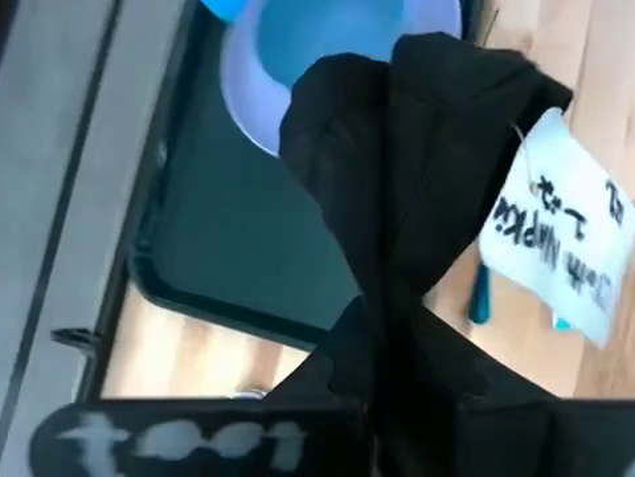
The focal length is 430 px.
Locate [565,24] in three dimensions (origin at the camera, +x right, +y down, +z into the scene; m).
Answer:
(0.219, -0.189, 0.362)

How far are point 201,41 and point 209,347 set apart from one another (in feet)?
1.21

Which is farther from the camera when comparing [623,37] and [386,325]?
[623,37]

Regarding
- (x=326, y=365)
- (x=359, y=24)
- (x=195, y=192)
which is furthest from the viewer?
(x=195, y=192)

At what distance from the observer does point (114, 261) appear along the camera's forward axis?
0.55 m

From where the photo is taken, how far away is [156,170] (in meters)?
0.53

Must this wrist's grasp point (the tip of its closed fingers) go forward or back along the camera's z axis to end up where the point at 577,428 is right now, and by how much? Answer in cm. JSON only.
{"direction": "back", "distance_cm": 7.4}

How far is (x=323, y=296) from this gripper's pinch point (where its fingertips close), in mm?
321

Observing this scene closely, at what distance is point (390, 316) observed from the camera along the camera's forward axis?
0.09m

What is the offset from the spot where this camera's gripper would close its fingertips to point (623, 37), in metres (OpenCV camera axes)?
(0.239, -0.189, 0.231)

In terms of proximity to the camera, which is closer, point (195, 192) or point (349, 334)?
point (349, 334)

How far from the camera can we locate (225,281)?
480 millimetres

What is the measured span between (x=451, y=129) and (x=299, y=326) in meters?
0.36

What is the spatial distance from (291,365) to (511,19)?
39.2cm

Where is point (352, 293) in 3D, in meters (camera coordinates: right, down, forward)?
(0.035, 0.053, 0.414)

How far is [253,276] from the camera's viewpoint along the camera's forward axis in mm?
466

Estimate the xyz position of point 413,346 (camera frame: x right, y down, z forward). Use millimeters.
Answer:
(18, 20, 79)

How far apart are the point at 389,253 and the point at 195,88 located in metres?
0.51

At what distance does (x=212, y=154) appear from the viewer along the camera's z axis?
513 millimetres

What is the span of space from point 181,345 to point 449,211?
463 millimetres

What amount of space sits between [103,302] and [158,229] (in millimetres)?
117

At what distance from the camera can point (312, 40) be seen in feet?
1.44

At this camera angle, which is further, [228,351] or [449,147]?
[228,351]

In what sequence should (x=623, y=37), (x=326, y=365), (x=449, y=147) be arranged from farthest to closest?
1. (x=623, y=37)
2. (x=449, y=147)
3. (x=326, y=365)

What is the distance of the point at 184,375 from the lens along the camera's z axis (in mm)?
491

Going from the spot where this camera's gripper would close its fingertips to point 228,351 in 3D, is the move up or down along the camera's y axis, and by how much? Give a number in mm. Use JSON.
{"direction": "down", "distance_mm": 102}

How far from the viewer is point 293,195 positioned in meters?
0.46
